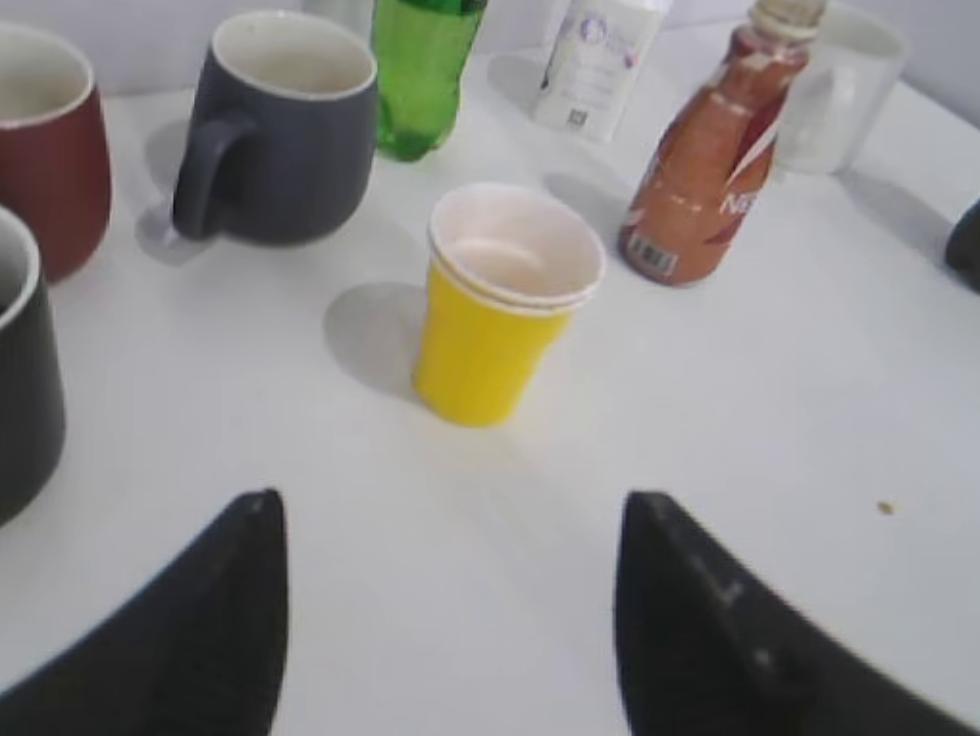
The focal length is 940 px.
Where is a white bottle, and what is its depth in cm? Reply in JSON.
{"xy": [605, 31], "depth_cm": 56.2}
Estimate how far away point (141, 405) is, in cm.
36.6
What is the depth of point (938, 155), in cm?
71.3
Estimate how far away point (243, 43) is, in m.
0.452
